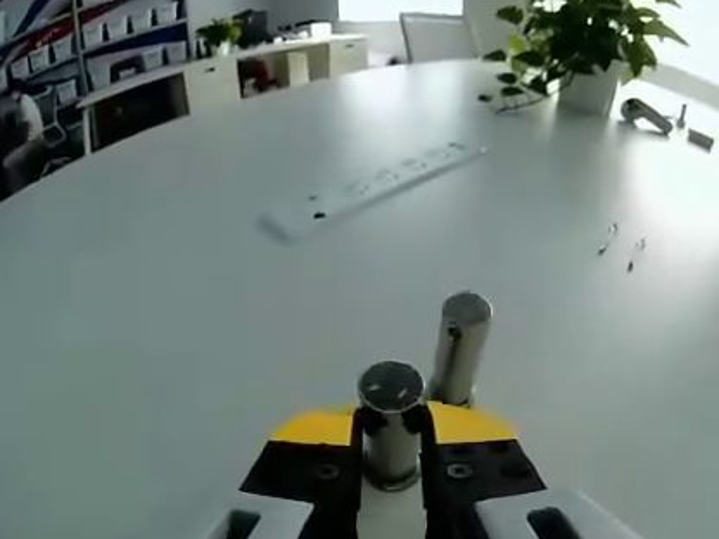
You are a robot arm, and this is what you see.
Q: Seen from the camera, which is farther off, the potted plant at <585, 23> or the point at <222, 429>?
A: Looks like the potted plant at <585, 23>.
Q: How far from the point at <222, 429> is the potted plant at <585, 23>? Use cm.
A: My estimate is 80cm.
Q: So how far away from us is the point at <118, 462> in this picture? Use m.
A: 0.15m.
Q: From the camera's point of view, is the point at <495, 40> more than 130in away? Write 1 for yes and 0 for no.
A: 0
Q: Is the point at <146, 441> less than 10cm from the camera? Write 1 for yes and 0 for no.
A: 0
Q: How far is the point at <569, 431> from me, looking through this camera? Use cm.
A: Maybe 15cm.
